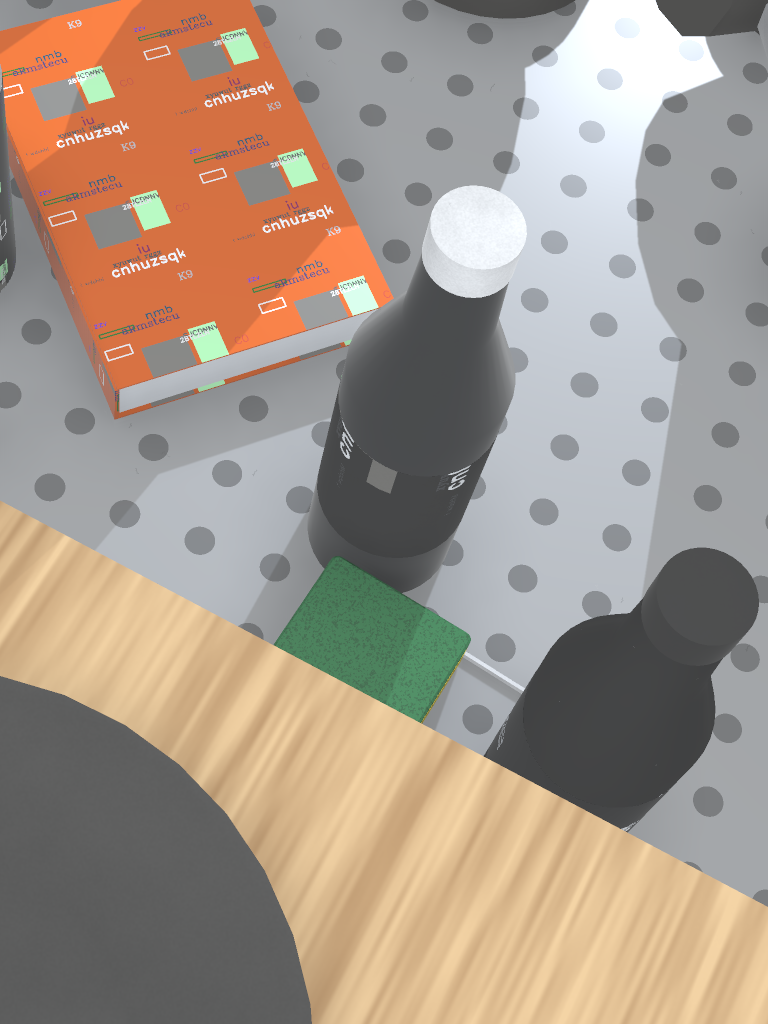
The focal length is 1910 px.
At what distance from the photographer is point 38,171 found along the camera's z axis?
80.9 cm

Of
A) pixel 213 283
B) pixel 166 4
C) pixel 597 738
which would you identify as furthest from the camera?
pixel 166 4

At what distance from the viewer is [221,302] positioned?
31.31 inches

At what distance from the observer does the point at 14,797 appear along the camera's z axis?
1.360ft

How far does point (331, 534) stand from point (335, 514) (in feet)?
0.061

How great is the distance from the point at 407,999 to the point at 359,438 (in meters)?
0.288

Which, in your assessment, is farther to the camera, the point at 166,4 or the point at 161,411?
the point at 166,4

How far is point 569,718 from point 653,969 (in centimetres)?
18.4

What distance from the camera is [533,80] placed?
0.897 metres

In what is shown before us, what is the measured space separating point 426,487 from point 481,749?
0.129 m

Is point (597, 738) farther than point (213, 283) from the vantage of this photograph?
No

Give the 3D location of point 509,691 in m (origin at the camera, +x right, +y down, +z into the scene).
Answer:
(0.051, 0.072, 0.771)

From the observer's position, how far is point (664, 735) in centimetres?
59.6

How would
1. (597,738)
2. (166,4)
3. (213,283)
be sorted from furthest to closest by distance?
(166,4) → (213,283) → (597,738)

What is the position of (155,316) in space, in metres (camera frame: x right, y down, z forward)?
(-0.094, -0.081, 0.788)

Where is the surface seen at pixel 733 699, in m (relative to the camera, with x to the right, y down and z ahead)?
(0.143, 0.077, 0.783)

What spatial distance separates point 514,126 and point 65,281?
0.744 ft

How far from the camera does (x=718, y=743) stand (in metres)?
0.774

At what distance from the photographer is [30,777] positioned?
0.416 m

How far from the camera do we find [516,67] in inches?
35.39

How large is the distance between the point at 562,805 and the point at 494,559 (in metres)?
0.356

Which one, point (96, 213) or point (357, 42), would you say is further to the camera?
point (357, 42)

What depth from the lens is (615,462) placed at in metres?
0.820
